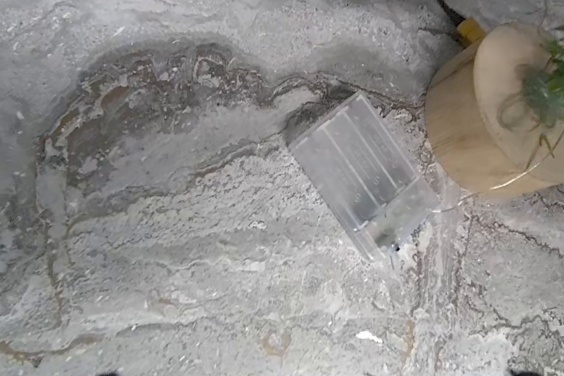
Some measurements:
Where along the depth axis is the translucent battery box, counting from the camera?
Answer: 25.4 centimeters
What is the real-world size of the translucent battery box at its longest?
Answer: 7.6 centimeters
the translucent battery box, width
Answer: 5.2 centimeters
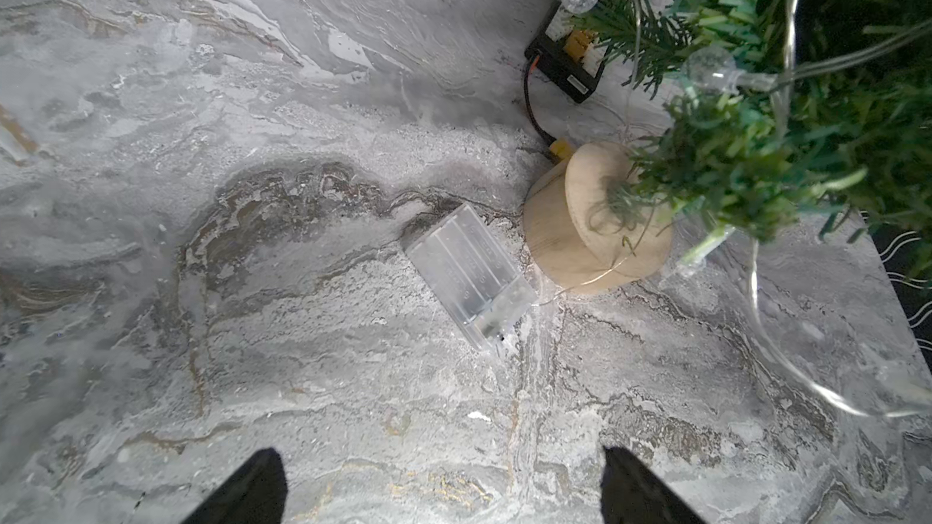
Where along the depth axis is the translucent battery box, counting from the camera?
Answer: 24.5 centimeters
